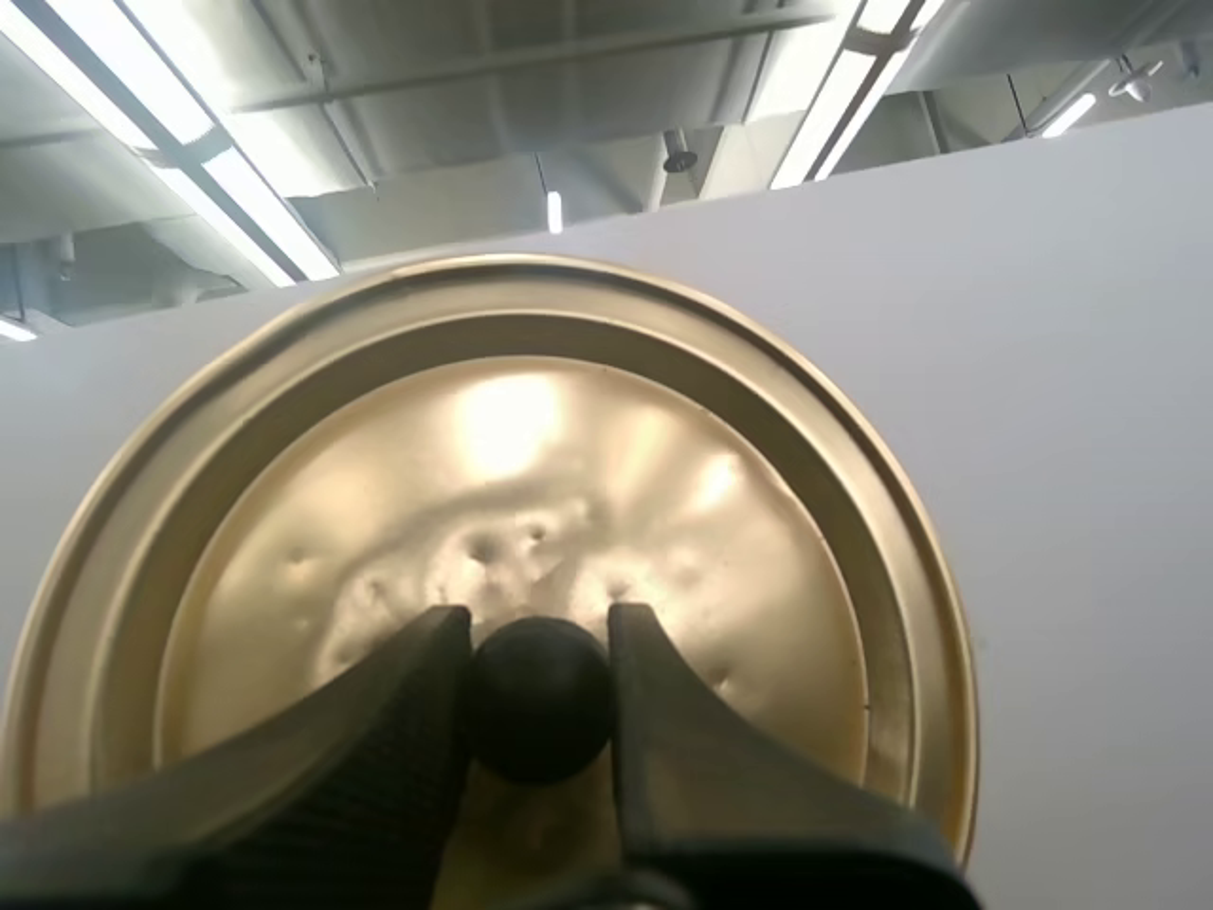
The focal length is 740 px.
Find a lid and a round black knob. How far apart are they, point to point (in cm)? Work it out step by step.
Lid: pixel (512, 436), depth ≈ 14.9 cm
Round black knob: pixel (537, 696), depth ≈ 11.6 cm
Gap across the image ≈ 4.3 cm
Depth gap = 14.9 - 11.6 = 3.3 cm
Total distance = √(gap across the image² + depth gap²) = √(4.3² + 3.3²) = 5.4 cm
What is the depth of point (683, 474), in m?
0.151
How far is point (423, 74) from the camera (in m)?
1.904
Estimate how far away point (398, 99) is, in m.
2.059
